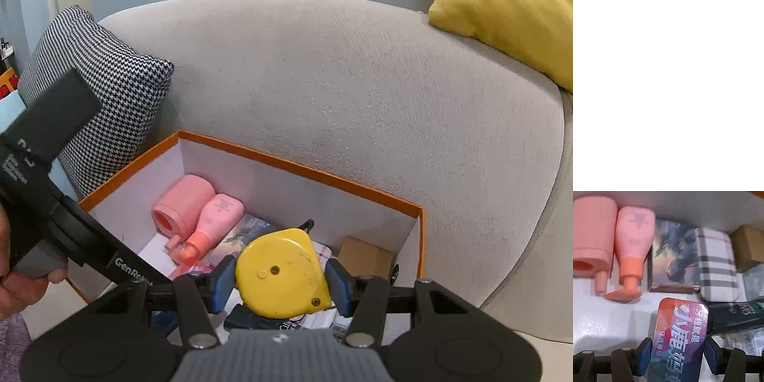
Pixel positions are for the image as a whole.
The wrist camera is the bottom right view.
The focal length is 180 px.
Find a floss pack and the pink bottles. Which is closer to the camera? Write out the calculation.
Floss pack: at (678, 342), depth ≈ 12.5 cm
Pink bottles: at (630, 244), depth ≈ 15.6 cm
Comparison: 12.5 < 15.6
Closer: floss pack
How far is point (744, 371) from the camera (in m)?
0.074
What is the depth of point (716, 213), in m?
0.198
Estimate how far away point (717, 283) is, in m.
0.212
